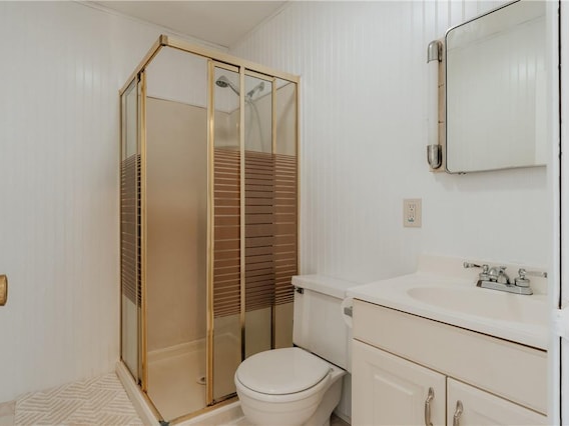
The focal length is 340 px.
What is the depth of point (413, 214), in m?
1.569
